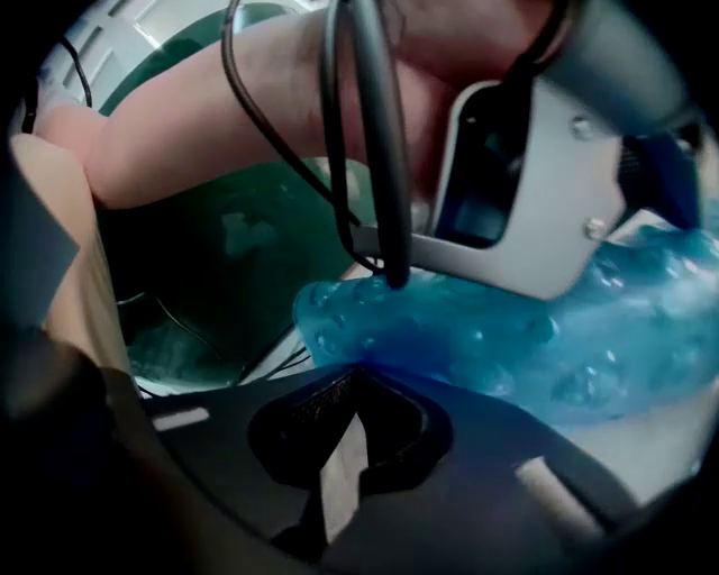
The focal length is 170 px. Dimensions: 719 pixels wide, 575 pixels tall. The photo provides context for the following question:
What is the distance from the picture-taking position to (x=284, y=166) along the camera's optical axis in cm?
20.4

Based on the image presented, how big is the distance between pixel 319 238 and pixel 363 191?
0.373ft

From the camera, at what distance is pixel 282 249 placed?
0.255 meters

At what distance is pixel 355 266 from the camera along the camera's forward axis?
33.2 centimetres

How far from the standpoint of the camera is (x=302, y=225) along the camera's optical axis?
0.831 feet

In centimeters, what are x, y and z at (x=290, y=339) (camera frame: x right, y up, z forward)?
(-13.8, -11.5, 31.2)

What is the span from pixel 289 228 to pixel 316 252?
2.36 inches

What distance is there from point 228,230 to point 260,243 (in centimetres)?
5.0

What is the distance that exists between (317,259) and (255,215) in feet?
0.401

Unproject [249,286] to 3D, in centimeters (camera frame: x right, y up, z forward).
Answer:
(-18.2, -0.9, 25.1)

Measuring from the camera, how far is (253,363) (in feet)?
1.024

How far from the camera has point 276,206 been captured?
223 millimetres

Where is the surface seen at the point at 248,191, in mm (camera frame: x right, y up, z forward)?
(-155, 125, 196)

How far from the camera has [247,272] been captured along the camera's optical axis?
241 millimetres

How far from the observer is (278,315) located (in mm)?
299

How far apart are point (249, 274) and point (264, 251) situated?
4.5 centimetres

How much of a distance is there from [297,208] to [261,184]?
0.062 m

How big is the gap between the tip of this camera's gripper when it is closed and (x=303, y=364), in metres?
0.186

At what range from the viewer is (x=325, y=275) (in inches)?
12.27
